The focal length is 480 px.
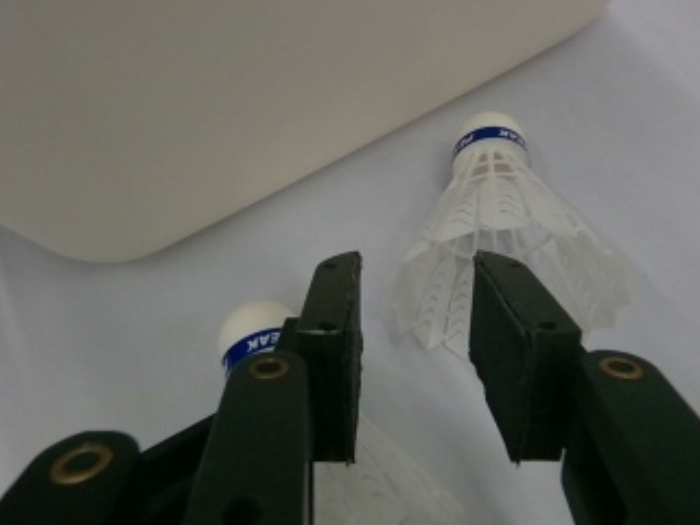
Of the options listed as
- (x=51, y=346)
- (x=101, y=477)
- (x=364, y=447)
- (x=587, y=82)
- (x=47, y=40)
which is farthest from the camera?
(x=587, y=82)

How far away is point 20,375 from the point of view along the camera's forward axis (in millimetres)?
162

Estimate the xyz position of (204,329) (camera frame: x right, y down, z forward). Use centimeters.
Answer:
(-4.8, 2.2, 16.3)

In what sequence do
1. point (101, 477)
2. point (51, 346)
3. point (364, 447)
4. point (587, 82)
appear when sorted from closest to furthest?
1. point (101, 477)
2. point (364, 447)
3. point (51, 346)
4. point (587, 82)

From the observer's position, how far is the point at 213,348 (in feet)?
0.52

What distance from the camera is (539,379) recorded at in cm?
7.1

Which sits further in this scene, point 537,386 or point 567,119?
point 567,119

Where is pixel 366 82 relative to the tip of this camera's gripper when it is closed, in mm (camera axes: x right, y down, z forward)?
(-10, -61, 33)

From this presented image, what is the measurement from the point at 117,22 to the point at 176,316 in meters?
0.10

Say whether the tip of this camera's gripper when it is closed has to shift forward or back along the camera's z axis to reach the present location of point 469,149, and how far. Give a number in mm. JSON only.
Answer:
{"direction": "forward", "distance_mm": 38}

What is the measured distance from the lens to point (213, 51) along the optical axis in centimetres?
10.8

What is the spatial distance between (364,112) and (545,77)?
86 mm

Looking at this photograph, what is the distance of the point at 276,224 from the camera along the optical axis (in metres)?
0.17

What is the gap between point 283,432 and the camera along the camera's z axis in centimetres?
5.9

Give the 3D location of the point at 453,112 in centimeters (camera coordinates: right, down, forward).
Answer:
(4.2, -6.0, 18.7)

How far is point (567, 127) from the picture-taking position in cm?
18.0

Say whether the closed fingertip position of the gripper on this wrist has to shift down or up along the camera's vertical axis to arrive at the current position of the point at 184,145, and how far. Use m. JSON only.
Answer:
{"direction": "up", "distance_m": 0.038}

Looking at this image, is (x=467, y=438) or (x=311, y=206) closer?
(x=467, y=438)

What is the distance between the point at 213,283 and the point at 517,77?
145 millimetres

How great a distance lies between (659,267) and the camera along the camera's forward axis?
0.16 meters

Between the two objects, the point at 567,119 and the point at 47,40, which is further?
the point at 567,119

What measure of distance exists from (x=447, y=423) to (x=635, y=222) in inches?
3.86

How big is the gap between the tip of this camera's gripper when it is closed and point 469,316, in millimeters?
49

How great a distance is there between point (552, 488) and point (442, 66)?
137mm

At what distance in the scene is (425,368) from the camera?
151mm

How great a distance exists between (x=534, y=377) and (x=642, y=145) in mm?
147

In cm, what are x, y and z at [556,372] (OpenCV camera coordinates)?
(3.2, 1.7, 7.1)
